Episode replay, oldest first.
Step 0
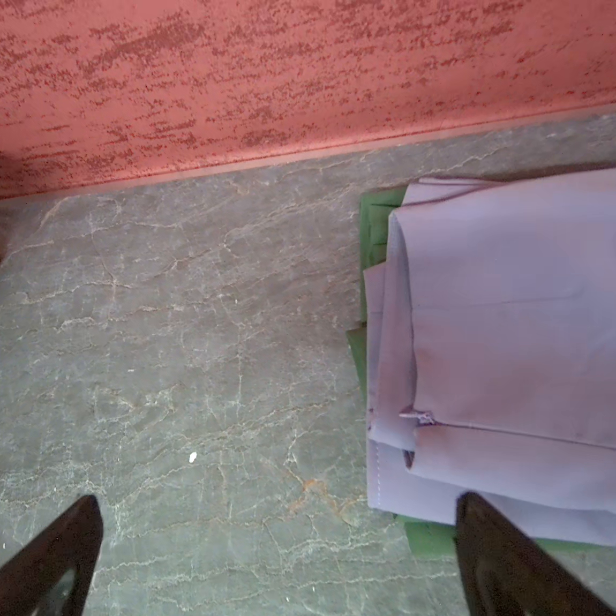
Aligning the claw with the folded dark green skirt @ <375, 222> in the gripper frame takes 84 mm right and 17 mm up.
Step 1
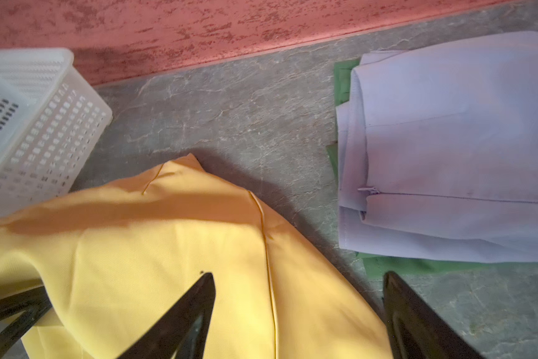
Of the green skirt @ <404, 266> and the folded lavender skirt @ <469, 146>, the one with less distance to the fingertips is the green skirt.
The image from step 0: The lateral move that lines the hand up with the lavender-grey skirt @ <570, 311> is 175 mm right.
